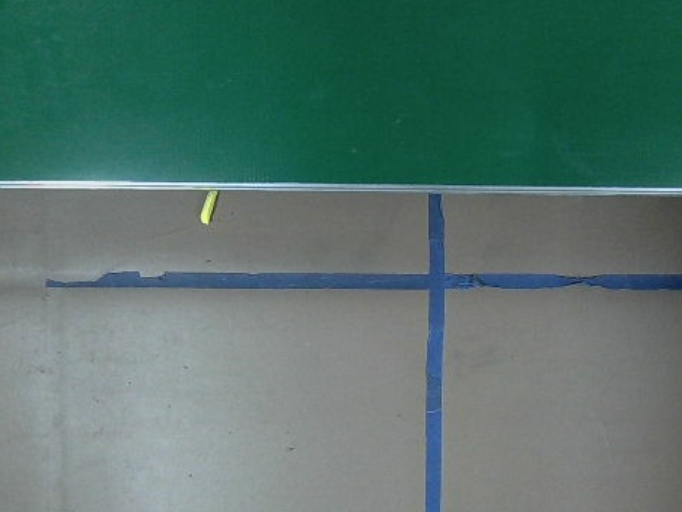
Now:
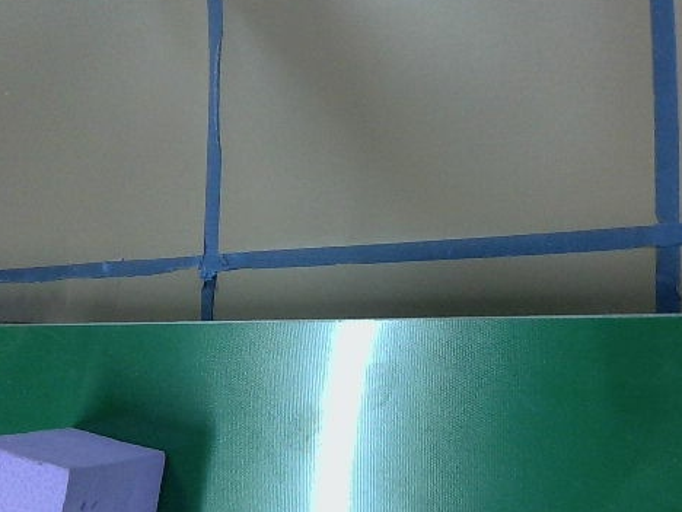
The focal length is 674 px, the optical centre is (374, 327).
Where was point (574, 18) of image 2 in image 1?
out of view
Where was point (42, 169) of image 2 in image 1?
out of view
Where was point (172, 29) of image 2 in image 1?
out of view
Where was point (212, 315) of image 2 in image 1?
out of view
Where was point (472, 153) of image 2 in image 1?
out of view
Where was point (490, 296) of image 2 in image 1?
out of view
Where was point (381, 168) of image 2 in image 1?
out of view
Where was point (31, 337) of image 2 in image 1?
out of view
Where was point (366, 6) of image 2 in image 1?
out of view
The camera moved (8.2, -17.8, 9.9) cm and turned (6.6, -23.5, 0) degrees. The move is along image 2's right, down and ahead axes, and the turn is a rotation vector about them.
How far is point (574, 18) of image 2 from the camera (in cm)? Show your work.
In image 1: out of view, so can't triangulate
Depth by eye ≈ 32.0 cm
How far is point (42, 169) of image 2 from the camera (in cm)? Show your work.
In image 1: out of view, so can't triangulate
Depth by eye ≈ 44.9 cm
